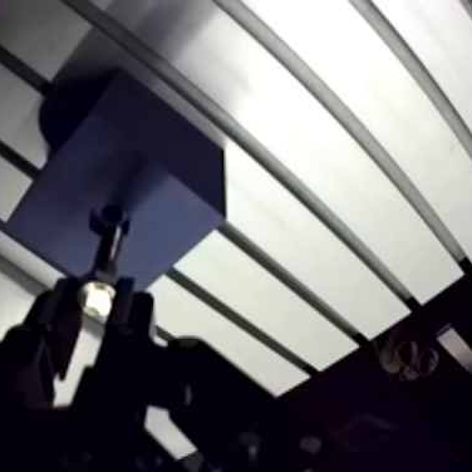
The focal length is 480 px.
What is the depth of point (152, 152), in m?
0.20
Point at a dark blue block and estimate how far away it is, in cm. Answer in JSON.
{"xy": [133, 160], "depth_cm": 19.7}
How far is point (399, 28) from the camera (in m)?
0.21
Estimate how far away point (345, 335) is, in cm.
34.8
